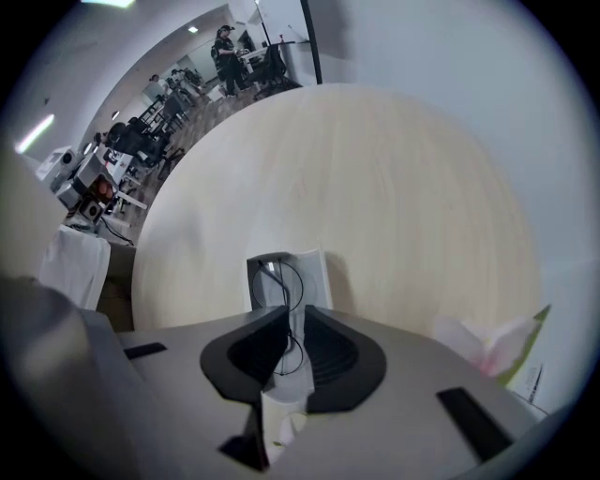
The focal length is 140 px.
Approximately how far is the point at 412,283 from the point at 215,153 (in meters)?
0.411

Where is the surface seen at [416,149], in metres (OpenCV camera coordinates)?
(0.196, -0.143, 0.174)

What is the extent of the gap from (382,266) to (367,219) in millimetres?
60

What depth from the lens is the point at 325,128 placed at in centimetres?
21.1

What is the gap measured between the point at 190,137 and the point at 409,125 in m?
2.483

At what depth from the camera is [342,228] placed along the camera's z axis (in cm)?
17.2

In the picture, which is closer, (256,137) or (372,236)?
(372,236)

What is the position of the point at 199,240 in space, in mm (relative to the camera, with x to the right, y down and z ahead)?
(-170, 10, 211)

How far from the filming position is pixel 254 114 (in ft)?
0.835

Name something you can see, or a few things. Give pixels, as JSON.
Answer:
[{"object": "thin-framed glasses", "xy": [279, 281]}, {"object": "white glasses case", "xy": [316, 271]}]

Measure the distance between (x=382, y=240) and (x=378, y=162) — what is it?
11.8cm

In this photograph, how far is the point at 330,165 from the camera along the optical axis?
0.635 feet

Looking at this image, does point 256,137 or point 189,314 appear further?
point 256,137

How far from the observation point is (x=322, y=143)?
0.204 meters

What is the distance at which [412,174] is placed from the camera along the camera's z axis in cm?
16.7

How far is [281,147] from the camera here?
8.57 inches

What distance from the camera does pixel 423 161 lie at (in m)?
0.168
